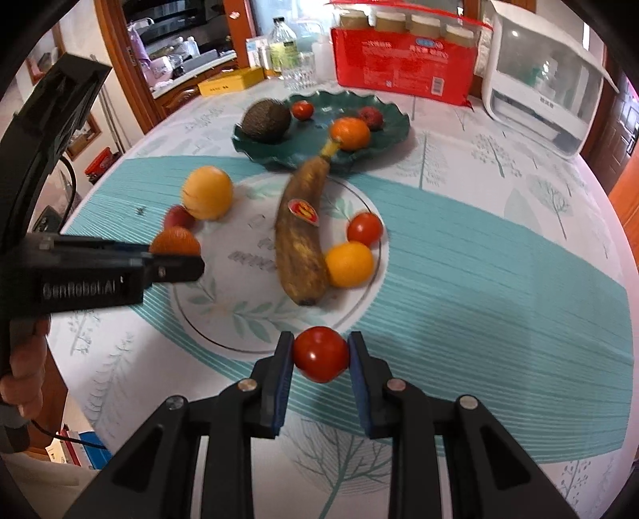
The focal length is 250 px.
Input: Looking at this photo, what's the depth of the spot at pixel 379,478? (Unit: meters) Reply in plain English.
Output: The spot at pixel 379,478 lies at roughly 0.110 meters from the camera.
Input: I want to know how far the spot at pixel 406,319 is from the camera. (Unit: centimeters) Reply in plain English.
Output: The depth of the spot at pixel 406,319 is 16.3 centimeters.
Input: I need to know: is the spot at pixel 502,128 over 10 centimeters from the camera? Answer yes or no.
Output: Yes.
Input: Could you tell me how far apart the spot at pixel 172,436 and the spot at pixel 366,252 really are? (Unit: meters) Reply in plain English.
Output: The estimated distance from the spot at pixel 366,252 to the spot at pixel 172,436 is 0.149 meters.
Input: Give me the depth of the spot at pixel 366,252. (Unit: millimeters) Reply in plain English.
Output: The spot at pixel 366,252 sits 163 millimeters from the camera.
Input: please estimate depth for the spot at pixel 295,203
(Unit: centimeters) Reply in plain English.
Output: From the lens, the spot at pixel 295,203 is about 18.0 centimeters away.
